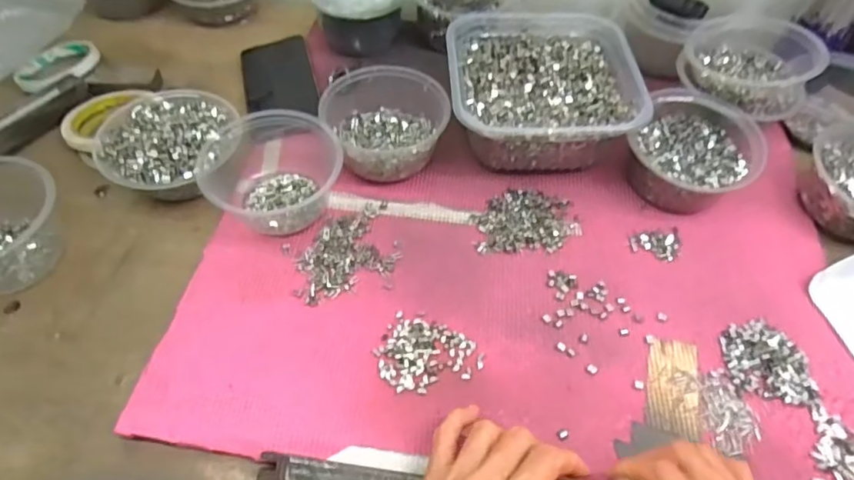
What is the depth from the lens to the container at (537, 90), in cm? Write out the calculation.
Edge pixels: (450, 96), (650, 97)
True size across the line of sight ≈ 19.5 cm
Size in pixels = √((650 - 450)² + (97 - 96)²) = 200 px
Focal length ≈ 570 px
Distance = focal length · true size / size in pixels = 570 · 19.5 / 200 = 55.6 cm
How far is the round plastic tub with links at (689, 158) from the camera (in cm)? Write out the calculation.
Edge pixels: (630, 150), (769, 150)
True size across the line of sight ≈ 12.6 cm
Size in pixels = 769 - 630 = 139 px
Distance = focal length · true size / size in pixels = 570 · 12.6 / 139 = 51.7 cm
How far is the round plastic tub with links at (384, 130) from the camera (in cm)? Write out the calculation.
Edge pixels: (318, 115), (451, 115)
True size across the line of sight ≈ 12.4 cm
Size in pixels = 451 - 318 = 133 px
Distance = focal length · true size / size in pixels = 570 · 12.4 / 133 = 53.1 cm
